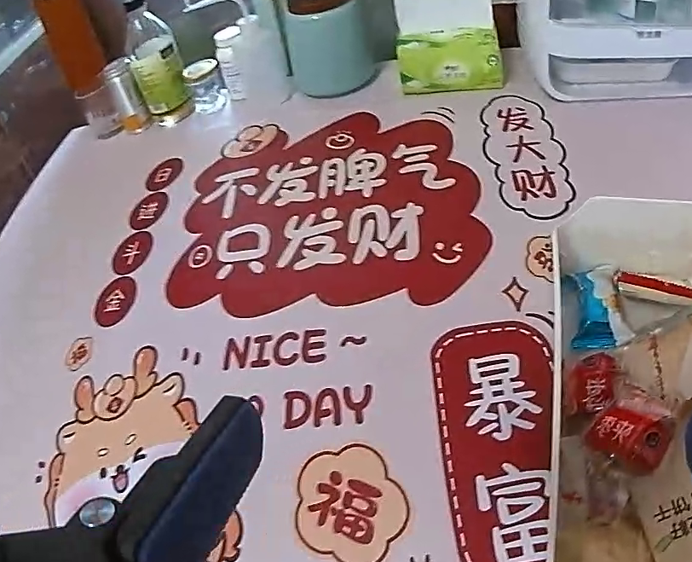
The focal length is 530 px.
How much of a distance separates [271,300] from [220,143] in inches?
11.37

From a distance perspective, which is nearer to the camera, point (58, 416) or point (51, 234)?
point (58, 416)

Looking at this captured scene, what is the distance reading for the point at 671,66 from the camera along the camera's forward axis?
0.496 metres

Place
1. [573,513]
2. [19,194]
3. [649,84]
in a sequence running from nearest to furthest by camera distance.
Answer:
[573,513]
[649,84]
[19,194]

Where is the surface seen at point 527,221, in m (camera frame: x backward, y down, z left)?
(-0.456, -0.055, -0.164)

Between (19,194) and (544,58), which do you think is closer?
(544,58)

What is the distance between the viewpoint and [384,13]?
0.686m

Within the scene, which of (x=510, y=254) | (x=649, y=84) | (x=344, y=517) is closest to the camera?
(x=344, y=517)

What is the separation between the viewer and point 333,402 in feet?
1.270

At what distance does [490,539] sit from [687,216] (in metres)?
0.270

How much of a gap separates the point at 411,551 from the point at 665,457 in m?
0.168

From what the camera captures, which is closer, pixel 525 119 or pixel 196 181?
pixel 525 119

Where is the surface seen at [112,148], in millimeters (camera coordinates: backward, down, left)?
(-728, -190, 366)

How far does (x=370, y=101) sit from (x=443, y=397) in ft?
1.361

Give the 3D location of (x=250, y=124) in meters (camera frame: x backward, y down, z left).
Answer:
(-0.668, -0.202, 0.133)

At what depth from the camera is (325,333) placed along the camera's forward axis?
0.429 meters

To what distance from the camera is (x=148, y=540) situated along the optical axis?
7.4 cm

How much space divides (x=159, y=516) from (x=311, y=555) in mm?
278

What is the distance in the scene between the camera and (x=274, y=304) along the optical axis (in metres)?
0.461

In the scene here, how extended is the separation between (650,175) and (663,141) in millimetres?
67

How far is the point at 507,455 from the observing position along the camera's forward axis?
328 millimetres

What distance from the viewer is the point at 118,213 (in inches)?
24.13

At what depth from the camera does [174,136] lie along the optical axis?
697 mm
